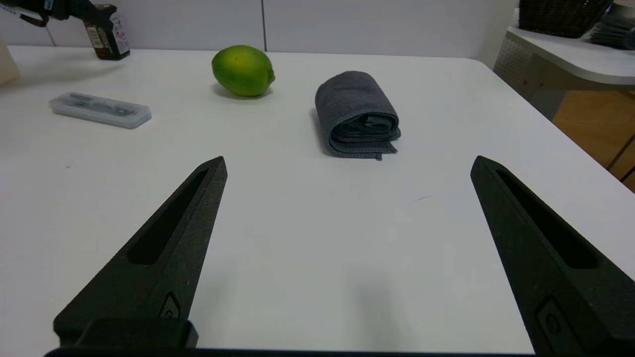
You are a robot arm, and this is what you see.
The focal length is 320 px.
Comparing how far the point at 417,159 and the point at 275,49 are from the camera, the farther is the point at 275,49.
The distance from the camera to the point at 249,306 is two hundred twelve millimetres.
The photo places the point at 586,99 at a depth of two thousand three hundred fifteen millimetres.
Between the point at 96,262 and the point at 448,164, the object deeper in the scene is the point at 448,164.
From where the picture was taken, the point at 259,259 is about two hundred forty-one millimetres away.
